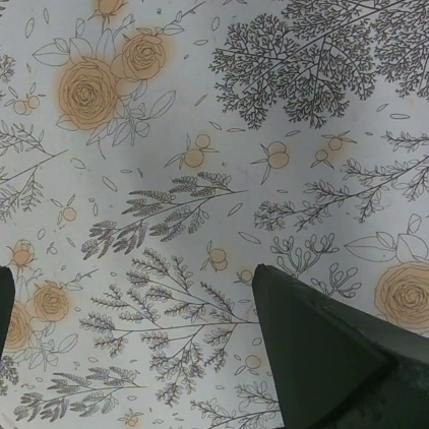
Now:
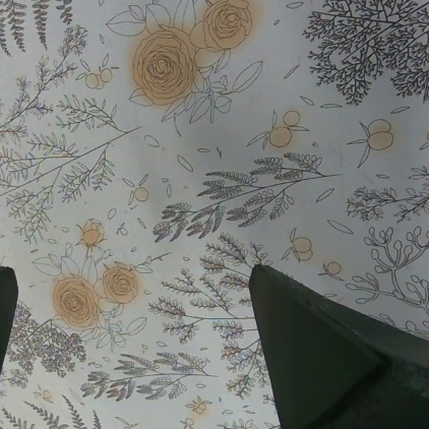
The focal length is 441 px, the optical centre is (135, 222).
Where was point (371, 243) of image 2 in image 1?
[276, 251]
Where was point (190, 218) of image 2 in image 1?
[116, 235]
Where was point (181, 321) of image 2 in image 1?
[111, 335]
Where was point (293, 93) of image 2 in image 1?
[203, 118]
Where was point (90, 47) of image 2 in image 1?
[18, 75]
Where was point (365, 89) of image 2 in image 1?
[263, 116]
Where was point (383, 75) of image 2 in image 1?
[277, 104]
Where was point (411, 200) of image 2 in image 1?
[306, 212]
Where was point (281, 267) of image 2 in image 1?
[200, 278]
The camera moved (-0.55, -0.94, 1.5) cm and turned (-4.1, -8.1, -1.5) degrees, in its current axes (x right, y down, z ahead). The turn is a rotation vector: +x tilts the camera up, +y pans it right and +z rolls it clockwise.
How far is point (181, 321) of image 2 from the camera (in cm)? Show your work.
Same point in image 1: (111, 335)
Lens distortion: small
Corrected for the turn = (111, 335) rotated by (4.1, 8.1, 1.5) degrees = (171, 302)
Shift in y = 302 - 321 = -19 px
Pixels from centre = 302 - 222 = 80 px
Depth = (focal length * move down - pixels from centre * move ahead) / shift = (441 * (-0.94) - 80 * 1.5) / (-19) = (-414.54 - 120) / (-19) = -534.54 / (-19) = 28.1 cm
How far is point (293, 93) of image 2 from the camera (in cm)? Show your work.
Same point in image 1: (203, 118)
Lens distortion: small
Corrected for the turn = (203, 118) rotated by (4.1, 8.1, 1.5) degrees = (274, 83)
Shift in x = 274 - 293 = -19 px
Pixels from centre = 274 - 135 = 139 px
Depth = (focal length * move right - pixels from centre * move ahead) / shift = (441 * (-0.55) - 139 * 1.5) / (-19) = (-242.55 - 208.5) / (-19) = -451.05 / (-19) = 23.7 cm
